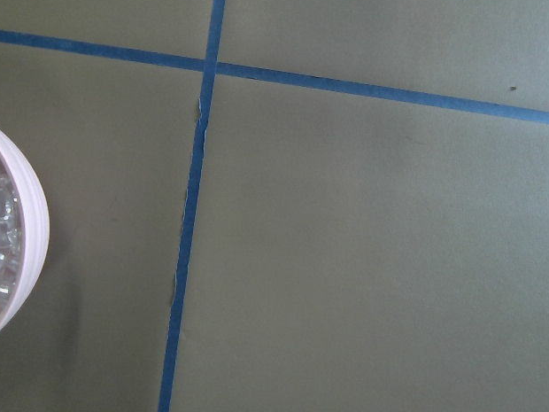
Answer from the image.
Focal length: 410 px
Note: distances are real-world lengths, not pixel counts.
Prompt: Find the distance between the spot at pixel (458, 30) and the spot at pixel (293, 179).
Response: 189 millimeters

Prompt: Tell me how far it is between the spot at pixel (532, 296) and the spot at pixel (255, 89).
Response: 302 millimeters

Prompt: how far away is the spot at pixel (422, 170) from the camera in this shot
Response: 354 millimeters

